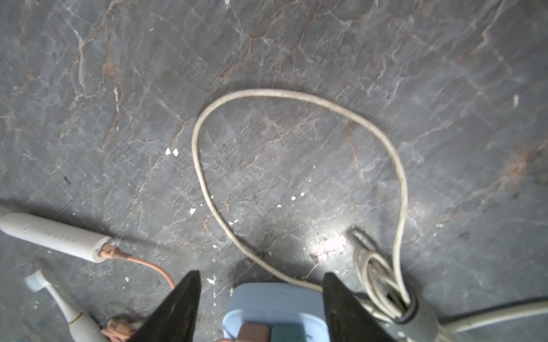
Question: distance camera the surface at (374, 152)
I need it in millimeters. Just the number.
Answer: 128

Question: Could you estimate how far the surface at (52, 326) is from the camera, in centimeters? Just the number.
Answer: 29.8

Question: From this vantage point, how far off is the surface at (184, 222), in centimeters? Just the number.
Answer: 18.0

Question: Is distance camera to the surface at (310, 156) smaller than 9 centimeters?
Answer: no

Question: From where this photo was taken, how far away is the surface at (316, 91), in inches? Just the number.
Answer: 4.9

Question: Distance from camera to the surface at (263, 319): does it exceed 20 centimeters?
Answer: no

